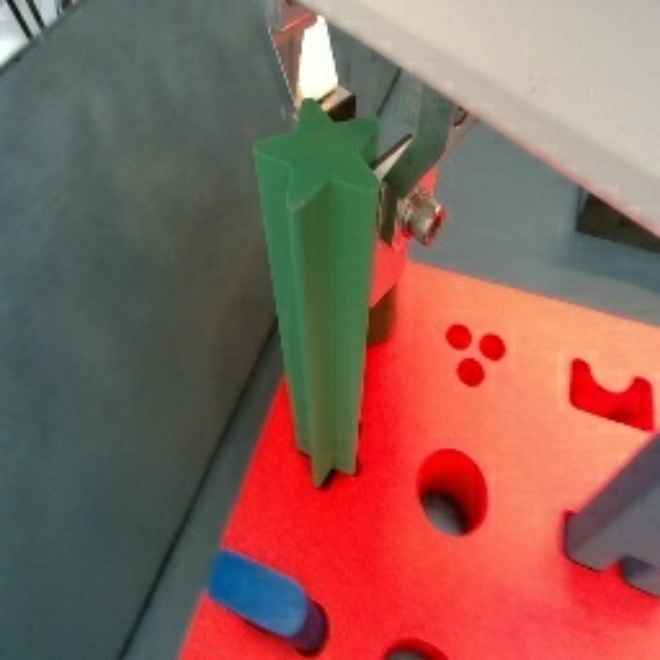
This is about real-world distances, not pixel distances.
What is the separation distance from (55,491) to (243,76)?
269 millimetres

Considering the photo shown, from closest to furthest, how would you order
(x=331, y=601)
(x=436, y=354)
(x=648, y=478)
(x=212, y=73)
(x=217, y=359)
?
1. (x=648, y=478)
2. (x=331, y=601)
3. (x=436, y=354)
4. (x=217, y=359)
5. (x=212, y=73)

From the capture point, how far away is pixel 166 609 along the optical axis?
0.250m

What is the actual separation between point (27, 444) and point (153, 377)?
0.073 m

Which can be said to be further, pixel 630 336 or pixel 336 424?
pixel 630 336

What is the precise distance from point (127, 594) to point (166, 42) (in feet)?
0.945

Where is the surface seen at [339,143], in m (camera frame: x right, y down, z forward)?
(0.005, -0.039, 0.111)

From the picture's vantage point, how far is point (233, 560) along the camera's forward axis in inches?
6.32

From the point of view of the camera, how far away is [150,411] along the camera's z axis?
0.264 m

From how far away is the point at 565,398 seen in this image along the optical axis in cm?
22.6

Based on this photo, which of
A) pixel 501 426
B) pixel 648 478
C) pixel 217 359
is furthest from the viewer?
pixel 217 359

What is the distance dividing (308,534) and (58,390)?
0.516ft

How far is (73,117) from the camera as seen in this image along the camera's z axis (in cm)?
25.4

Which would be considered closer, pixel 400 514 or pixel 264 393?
pixel 400 514

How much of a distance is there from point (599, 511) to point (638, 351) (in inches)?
4.15

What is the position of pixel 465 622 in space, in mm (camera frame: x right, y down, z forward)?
(66, 100, 185)

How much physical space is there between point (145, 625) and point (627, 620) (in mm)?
258

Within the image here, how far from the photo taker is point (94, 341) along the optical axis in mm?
247

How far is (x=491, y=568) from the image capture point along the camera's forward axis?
0.633 ft

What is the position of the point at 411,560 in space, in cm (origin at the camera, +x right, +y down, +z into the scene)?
(4.4, 8.4, 19.9)

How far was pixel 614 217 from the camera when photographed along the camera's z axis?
0.324 meters

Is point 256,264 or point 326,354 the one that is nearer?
point 326,354

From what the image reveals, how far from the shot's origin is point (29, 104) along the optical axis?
24.0 cm
